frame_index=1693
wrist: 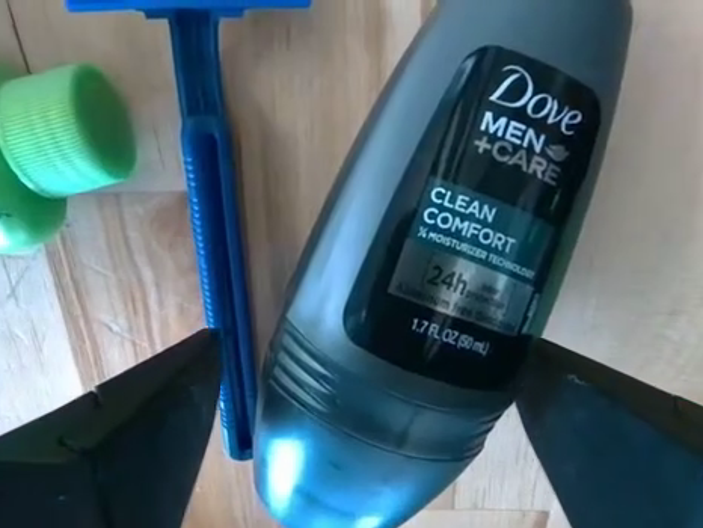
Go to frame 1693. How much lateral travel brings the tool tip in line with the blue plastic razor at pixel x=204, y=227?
Left: 3.6 centimeters
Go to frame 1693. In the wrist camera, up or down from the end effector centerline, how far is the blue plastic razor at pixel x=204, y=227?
Up: 2.8 centimeters
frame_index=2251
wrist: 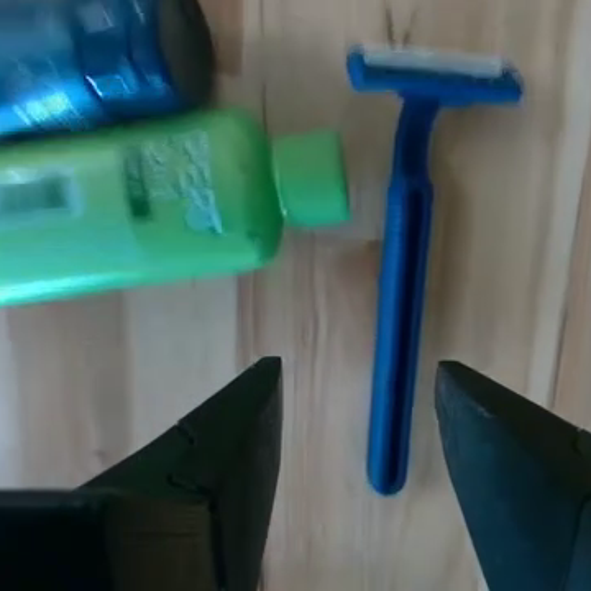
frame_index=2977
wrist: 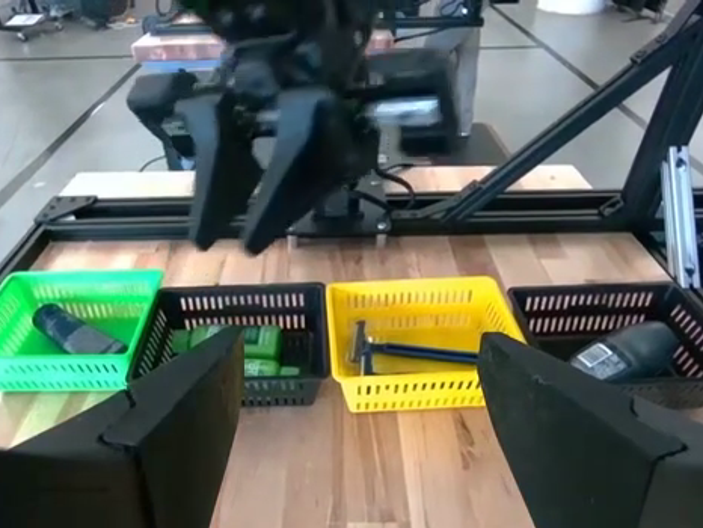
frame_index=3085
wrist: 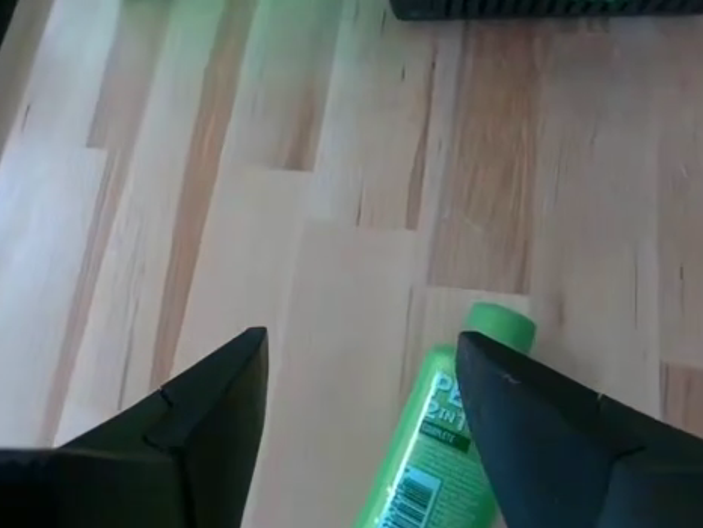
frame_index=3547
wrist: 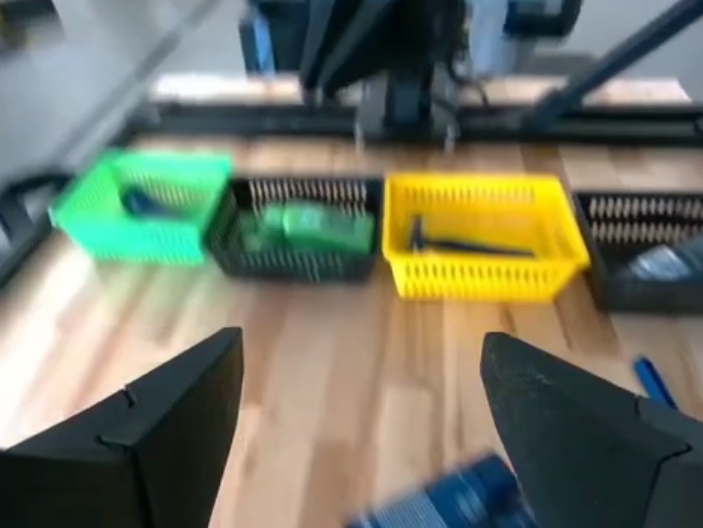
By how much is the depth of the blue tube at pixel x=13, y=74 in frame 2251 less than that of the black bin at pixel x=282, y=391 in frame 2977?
27.5 centimeters
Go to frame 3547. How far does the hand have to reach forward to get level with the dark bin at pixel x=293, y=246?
32.7 centimeters
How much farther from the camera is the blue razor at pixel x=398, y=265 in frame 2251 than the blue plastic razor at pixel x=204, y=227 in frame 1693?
2.3 centimeters
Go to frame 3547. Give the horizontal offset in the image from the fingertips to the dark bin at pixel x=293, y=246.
Left: 3.5 centimeters
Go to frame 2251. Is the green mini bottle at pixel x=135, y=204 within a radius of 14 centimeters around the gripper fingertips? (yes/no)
Yes
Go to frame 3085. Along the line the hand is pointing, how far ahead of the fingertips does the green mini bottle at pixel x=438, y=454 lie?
2.4 centimeters
